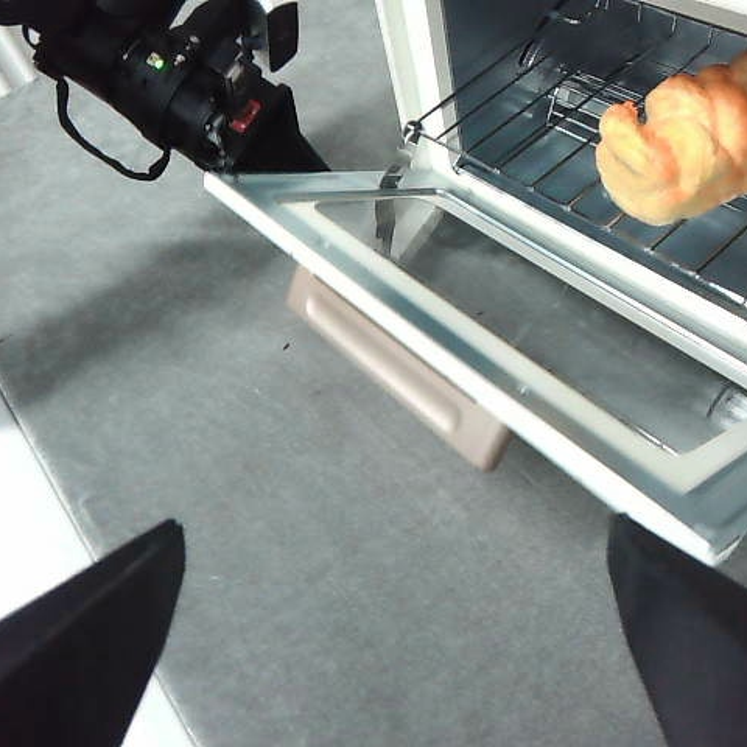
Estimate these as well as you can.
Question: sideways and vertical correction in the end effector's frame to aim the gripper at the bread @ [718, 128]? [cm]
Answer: right: 13.5 cm / up: 6.0 cm

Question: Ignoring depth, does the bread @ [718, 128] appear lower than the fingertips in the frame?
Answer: no

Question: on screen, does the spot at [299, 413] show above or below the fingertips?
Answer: above

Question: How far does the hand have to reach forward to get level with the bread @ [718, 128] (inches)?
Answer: 8.2 in

